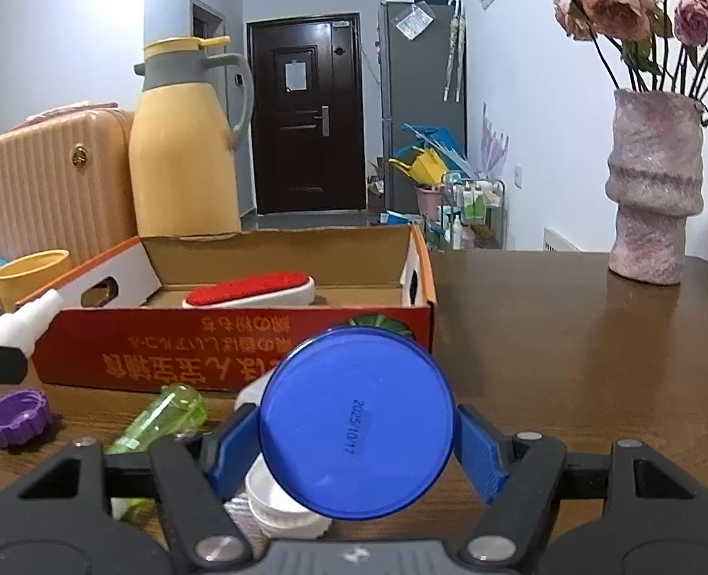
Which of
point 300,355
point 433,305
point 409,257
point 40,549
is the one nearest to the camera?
point 40,549

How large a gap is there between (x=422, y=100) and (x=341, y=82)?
1.75 m

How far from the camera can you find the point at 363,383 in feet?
0.45

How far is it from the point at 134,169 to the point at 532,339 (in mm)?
492

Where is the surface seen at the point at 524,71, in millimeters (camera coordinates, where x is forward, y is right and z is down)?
(1606, 673, -867)

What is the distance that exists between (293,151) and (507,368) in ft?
14.81

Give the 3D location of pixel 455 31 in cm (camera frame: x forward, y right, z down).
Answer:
(264.6, 65.5, -168.5)

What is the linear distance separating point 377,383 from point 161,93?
1.668 ft

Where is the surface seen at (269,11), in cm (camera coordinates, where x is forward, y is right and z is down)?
(410.4, -87.1, -285.5)

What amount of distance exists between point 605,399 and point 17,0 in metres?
3.91

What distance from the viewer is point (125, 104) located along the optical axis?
2.46m

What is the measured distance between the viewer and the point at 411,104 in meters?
2.86

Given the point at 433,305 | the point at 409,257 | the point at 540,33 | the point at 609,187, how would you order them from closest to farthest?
the point at 433,305, the point at 409,257, the point at 609,187, the point at 540,33

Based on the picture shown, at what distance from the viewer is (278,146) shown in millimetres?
4546

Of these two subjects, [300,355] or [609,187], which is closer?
[300,355]

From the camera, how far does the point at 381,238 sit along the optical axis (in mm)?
489

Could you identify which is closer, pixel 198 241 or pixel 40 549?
pixel 40 549

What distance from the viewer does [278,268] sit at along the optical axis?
0.51 meters

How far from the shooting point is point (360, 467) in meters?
0.13

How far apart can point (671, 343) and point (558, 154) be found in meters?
1.17

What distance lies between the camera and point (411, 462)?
0.13 m

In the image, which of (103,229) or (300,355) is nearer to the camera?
(300,355)

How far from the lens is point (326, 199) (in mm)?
4682
